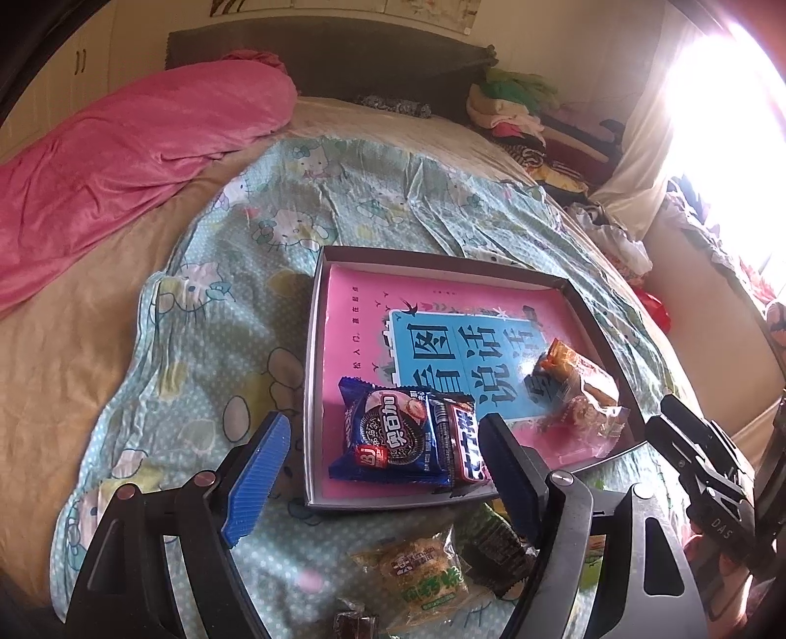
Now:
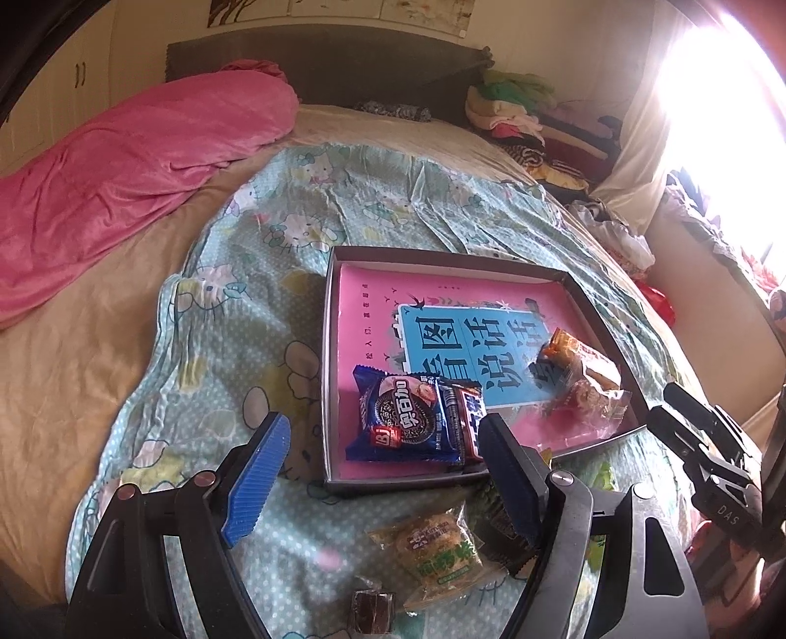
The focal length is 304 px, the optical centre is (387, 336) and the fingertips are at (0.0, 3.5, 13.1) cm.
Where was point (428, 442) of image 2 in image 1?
[416, 463]
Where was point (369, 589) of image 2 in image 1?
[351, 611]
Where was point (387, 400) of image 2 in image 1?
[374, 417]
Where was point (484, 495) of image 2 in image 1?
[473, 519]
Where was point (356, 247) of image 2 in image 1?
[347, 248]
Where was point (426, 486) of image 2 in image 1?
[413, 508]
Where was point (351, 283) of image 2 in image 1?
[341, 285]
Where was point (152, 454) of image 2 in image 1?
[130, 465]
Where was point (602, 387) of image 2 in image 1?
[600, 404]
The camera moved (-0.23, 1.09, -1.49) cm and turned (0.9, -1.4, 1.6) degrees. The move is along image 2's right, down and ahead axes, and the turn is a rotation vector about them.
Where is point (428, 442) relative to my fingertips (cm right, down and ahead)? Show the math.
Match in image 1: (416, 463)
Lens distortion: too large to triangulate
Estimated depth ≈ 18.3 cm
Right of the camera ≈ 2.6 cm
Down from the camera ≈ 6.7 cm
From the fingertips = (right, down, depth) - fingertips = (2.6, 6.7, 18.3) - (0.0, 3.5, 13.1) = (2.6, 3.2, 5.2) cm
Between the fingers? no
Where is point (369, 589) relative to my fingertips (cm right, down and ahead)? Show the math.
Match in image 1: (351, 611)
Lens distortion: too large to triangulate
Estimated depth ≈ 13.3 cm
Right of the camera ≈ -1.0 cm
Down from the camera ≈ 14.9 cm
From the fingertips = (right, down, depth) - fingertips = (-1.0, 14.9, 13.3) - (0.0, 3.5, 13.1) = (-1.0, 11.4, 0.2) cm
Between the fingers? no
